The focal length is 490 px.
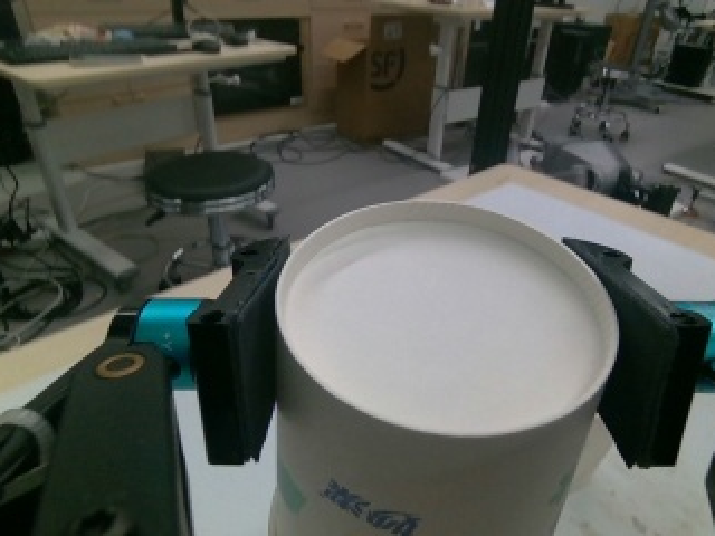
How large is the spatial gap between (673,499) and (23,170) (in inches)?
106.14

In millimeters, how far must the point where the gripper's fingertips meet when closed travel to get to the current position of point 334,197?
2029

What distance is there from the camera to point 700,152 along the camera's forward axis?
2.74 metres

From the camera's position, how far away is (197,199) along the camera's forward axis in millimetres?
1137

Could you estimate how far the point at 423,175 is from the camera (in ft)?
7.75

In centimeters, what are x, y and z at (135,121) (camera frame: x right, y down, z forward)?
(-77.6, -51.3, 173.3)

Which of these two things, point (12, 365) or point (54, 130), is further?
point (54, 130)

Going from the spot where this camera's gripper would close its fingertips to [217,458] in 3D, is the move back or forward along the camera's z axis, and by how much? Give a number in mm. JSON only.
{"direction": "back", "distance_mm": 33}

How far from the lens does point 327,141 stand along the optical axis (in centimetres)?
271.6

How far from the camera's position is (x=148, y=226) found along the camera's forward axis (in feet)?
6.14

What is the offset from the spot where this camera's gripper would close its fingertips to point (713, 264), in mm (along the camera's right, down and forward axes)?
(380, -11, 401)

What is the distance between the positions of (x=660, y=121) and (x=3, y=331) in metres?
3.87

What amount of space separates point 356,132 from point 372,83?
0.937 feet

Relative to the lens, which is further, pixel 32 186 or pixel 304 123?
pixel 304 123

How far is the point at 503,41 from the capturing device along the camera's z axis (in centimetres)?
131.4

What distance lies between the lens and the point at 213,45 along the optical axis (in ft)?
4.76

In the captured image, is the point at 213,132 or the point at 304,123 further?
the point at 304,123

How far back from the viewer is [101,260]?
153.2 centimetres

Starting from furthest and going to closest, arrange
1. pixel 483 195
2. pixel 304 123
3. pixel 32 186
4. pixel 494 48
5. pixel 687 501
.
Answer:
1. pixel 304 123
2. pixel 32 186
3. pixel 494 48
4. pixel 483 195
5. pixel 687 501

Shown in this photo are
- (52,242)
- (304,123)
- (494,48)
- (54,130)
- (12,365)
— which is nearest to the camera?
(12,365)

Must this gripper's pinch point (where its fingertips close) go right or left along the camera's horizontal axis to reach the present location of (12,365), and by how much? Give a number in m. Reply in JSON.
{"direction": "left", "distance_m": 0.274}

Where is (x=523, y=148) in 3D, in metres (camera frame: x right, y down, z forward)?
(0.874, -0.627, 2.497)

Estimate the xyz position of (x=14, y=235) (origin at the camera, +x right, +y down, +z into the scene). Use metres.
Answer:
(-1.167, -0.110, 1.705)

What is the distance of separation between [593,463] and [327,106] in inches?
113.24

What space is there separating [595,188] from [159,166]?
1.56m

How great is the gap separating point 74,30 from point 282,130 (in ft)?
4.54

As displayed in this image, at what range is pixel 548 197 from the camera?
65.8cm
